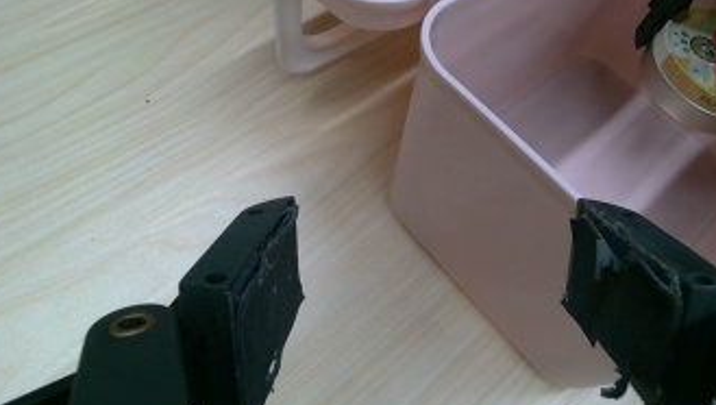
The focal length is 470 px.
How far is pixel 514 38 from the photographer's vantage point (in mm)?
233

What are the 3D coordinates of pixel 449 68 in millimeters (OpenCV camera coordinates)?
(41, -59, 207)

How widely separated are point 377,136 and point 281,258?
21.4cm

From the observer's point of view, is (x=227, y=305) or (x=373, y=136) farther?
(x=373, y=136)

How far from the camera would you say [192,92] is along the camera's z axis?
29.9cm

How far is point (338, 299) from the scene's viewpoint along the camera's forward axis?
0.247 m

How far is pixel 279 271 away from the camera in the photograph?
3.42 inches

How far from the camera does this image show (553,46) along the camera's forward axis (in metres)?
0.288

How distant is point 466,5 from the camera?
0.176 metres

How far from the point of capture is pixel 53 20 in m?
0.317

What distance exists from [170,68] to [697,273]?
0.307 metres

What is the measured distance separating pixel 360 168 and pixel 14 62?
217 millimetres

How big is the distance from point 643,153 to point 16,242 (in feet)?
1.208

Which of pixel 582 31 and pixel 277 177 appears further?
pixel 582 31

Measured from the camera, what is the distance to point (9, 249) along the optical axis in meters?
0.248

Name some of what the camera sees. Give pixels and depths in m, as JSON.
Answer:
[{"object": "tin", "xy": [714, 68], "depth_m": 0.226}]

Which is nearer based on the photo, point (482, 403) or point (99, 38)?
point (482, 403)

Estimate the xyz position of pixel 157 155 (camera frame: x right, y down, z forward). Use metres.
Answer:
(-0.113, -0.026, 0.278)
